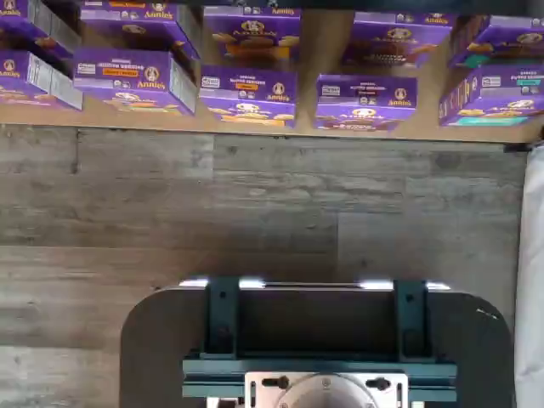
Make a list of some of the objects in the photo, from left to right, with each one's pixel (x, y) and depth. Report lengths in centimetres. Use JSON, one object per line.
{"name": "purple snack box", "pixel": [25, 79], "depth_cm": 73.3}
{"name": "purple snack box", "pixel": [127, 80], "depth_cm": 73.0}
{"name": "purple snack box", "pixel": [175, 25], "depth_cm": 75.1}
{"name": "purple snack box", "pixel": [232, 94], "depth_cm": 72.8}
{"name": "purple snack box", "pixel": [244, 32], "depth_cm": 79.2}
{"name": "purple snack box", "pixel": [364, 103], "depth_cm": 72.5}
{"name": "purple snack box", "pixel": [389, 38], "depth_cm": 77.9}
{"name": "purple snack box", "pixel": [482, 38], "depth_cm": 77.1}
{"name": "purple snack box", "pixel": [491, 94], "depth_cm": 72.3}

